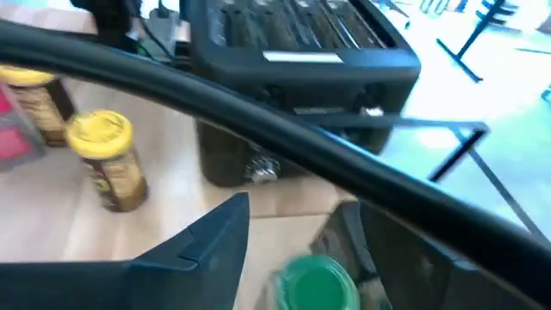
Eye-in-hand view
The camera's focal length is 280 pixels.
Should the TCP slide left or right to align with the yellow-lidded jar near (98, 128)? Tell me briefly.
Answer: Left, judging by the image.
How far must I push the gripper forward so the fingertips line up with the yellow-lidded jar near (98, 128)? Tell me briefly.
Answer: About 132 mm.
